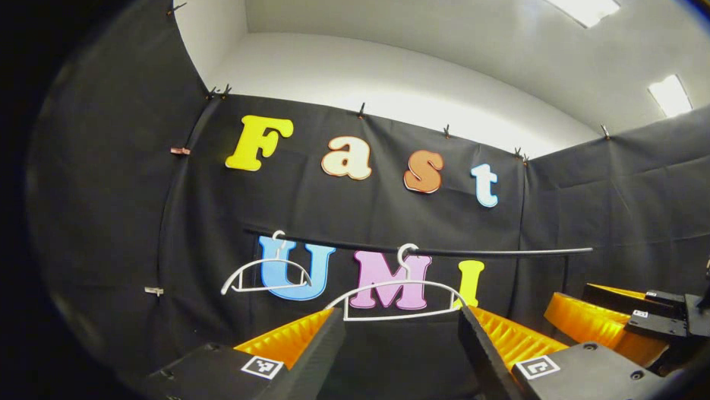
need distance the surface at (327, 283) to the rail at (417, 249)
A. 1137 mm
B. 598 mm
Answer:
B.
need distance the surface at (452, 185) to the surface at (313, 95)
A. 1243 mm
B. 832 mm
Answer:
A.
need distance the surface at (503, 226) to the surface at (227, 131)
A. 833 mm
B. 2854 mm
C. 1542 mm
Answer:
C.
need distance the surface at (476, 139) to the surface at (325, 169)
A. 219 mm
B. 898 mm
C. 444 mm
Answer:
B.
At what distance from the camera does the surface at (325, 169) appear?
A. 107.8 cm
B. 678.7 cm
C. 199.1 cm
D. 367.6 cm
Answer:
A.
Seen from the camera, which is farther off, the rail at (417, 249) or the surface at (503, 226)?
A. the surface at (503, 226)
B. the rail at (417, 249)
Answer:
A.
